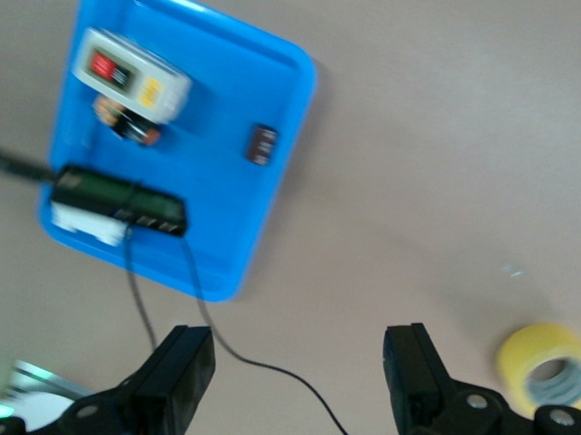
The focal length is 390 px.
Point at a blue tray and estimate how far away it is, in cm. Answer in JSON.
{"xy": [253, 78], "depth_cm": 44.5}
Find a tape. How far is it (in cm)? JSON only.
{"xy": [576, 385], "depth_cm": 49.8}
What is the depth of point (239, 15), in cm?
42.8
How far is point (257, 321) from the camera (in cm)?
53.9
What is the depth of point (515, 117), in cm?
43.8
